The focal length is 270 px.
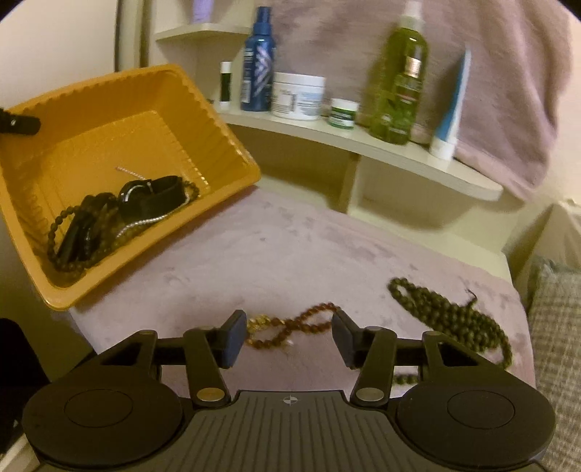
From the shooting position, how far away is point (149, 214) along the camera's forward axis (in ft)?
0.740

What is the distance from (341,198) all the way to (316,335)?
167 mm

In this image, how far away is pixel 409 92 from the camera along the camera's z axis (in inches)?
8.65

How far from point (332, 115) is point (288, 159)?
11.9 centimetres

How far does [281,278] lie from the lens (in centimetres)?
22.0

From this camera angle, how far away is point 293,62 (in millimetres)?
290

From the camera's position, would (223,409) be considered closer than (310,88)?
Yes

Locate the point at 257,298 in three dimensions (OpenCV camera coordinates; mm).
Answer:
(-24, 36, 201)

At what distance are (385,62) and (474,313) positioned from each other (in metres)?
0.256

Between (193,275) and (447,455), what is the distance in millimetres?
210

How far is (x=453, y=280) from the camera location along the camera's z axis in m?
0.238

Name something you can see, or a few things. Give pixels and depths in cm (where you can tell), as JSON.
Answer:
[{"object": "shelf", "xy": [363, 142], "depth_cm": 24.6}, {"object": "green bead strand", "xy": [450, 312]}, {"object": "tray", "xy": [108, 120], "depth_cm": 24.7}, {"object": "pink cloth", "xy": [291, 246], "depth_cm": 25.3}, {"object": "brown bead strand", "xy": [291, 323]}]

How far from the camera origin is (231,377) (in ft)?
0.490

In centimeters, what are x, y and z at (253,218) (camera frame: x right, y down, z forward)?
(-3.8, -3.6, 28.5)

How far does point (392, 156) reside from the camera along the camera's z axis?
0.773 ft

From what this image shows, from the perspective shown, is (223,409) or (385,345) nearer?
(223,409)

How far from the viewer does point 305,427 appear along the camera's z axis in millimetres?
46
